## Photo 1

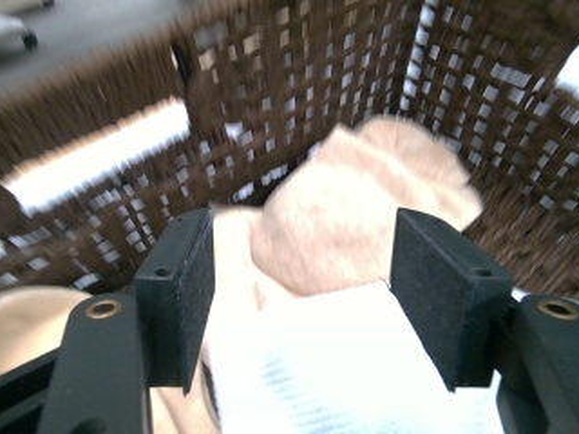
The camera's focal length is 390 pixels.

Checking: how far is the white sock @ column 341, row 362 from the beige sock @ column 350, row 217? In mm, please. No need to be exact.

73

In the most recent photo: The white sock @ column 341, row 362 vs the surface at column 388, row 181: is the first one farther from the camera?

nope

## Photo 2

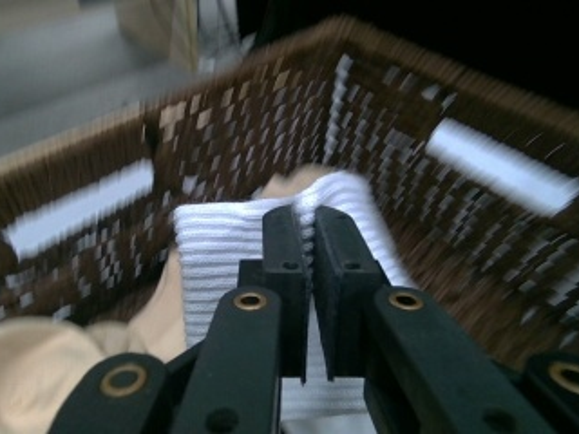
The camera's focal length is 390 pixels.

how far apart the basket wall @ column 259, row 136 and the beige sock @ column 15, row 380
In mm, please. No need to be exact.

189

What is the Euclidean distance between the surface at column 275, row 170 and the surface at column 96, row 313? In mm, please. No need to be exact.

152

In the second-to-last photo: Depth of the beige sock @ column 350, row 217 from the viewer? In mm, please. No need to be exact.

196

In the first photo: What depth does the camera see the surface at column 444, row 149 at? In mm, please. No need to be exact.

240

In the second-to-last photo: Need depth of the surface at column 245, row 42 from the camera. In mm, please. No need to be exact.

166

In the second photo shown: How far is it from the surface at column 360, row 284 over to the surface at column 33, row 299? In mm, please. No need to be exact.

185

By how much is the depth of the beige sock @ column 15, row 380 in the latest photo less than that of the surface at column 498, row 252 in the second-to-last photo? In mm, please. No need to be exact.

35

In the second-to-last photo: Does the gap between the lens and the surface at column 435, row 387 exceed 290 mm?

nope

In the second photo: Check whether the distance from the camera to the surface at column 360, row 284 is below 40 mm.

nope

